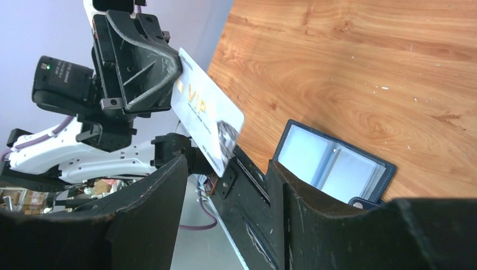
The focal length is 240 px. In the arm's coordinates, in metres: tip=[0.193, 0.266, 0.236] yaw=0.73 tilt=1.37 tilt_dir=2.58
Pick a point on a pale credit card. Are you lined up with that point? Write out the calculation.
Pale credit card: at (211, 116)
Spot straight below the gripper: (388, 187)
Gap right in the image ≈ -0.003 m
Gap up in the image ≈ 0.030 m
Image right, in the arm's axes = (cos(yaw), sin(yaw)) = (cos(0.73), sin(0.73)) = (0.745, 0.667)
Image up, in the arm's axes = (-sin(yaw), cos(yaw)) = (-0.667, 0.745)
Move = gap right × image right + gap up × image up = -0.003 × (0.745, 0.667) + 0.030 × (-0.667, 0.745) = (-0.022, 0.020) m
New position = tip + move = (0.193, 0.266) + (-0.022, 0.020) = (0.171, 0.286) m
Length of the move = √((-0.022)² + 0.020²) = 0.030 m
Lined up (within 0.02 m)? 0.030 ≥ 0.02, so no
